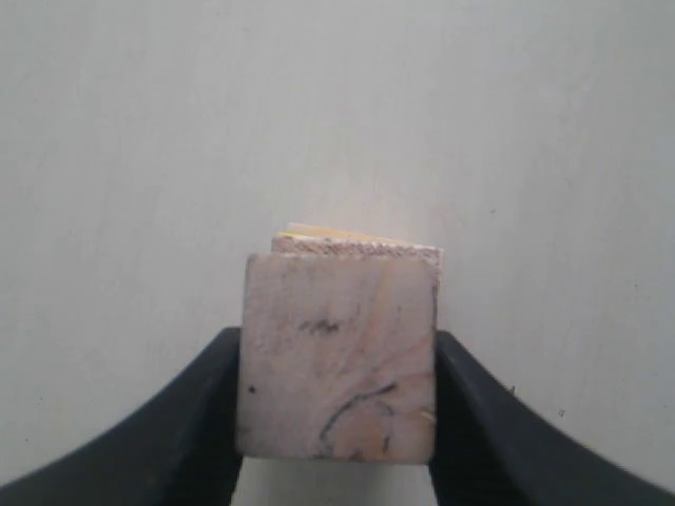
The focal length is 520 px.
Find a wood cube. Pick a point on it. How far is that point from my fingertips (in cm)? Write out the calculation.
Where the fingertips would meet: pixel (342, 367), depth ≈ 12.0 cm
Wood cube: pixel (335, 364), depth ≈ 9.9 cm
Ahead = object depth - fingertip depth = 9.9 - 12.0 = -2.1 cm
Right of the fingertips ≈ -0.2 cm
Down from the fingertips ≈ -0.6 cm
Straight-line distance = √(ahead² + right² + down²) = √((-2.1)² + (-0.2)² + (-0.6)²) = 2.2 cm
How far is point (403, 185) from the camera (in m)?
0.342
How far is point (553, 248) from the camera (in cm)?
33.3
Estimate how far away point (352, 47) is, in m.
0.356
